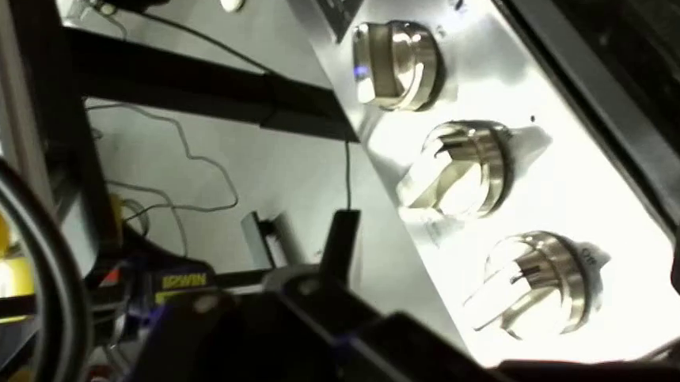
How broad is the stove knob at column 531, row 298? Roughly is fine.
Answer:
Around 5 centimetres.
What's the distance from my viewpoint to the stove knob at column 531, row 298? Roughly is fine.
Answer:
Around 25 centimetres.
